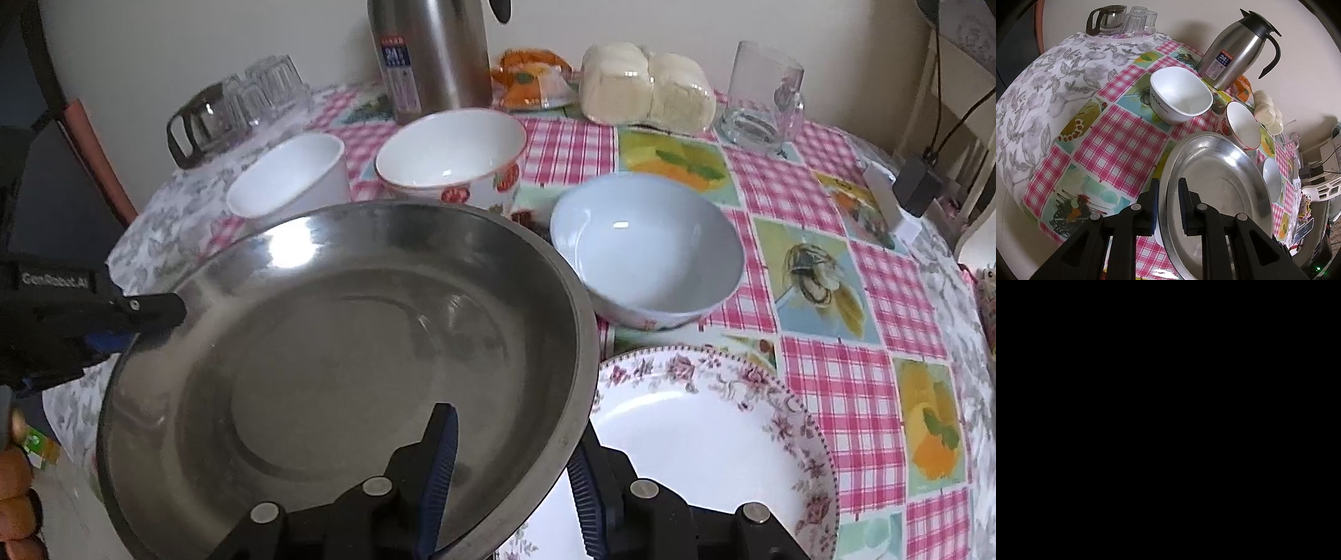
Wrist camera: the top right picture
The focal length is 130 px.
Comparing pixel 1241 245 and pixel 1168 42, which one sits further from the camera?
pixel 1168 42

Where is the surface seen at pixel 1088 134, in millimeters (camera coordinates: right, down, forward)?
(-131, -23, 190)

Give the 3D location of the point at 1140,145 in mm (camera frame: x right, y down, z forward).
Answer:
(-45, -4, 216)

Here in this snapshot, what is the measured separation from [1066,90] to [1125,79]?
0.135 m

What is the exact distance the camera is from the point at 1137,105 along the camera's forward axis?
23.9cm

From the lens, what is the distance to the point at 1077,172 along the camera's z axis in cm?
16.5

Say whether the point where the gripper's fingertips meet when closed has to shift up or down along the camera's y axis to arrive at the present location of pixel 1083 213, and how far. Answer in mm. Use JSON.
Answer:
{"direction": "down", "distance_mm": 60}

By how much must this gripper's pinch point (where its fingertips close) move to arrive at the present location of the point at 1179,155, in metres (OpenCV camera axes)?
(0.013, -0.027, 0.013)

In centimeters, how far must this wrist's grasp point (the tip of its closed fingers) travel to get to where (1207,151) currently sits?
8.2

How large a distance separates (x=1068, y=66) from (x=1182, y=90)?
296 mm

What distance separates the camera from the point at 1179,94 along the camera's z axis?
27.0 cm

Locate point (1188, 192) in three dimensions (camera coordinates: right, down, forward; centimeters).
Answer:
(1.6, 3.4, 9.6)

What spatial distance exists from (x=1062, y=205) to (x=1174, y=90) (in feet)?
0.976

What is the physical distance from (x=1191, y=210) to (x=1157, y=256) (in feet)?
0.508

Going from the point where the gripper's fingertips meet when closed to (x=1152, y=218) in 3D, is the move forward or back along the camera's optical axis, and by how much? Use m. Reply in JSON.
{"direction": "back", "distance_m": 0.058}

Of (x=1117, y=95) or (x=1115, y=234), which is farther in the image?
(x=1117, y=95)

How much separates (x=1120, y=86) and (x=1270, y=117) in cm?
44.6

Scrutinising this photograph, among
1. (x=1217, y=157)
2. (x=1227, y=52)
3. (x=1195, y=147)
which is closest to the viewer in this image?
(x=1195, y=147)

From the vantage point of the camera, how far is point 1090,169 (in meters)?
0.175

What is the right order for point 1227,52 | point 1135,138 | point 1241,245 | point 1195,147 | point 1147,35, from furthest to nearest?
point 1147,35, point 1227,52, point 1135,138, point 1195,147, point 1241,245

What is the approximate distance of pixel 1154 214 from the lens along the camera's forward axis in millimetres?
76

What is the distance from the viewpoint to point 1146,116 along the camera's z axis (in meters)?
0.238

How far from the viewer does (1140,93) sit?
0.251 meters

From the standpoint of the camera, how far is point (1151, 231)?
66mm

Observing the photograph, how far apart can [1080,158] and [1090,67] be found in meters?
0.220

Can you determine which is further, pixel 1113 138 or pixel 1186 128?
pixel 1186 128

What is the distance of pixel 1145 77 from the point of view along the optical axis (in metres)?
0.269
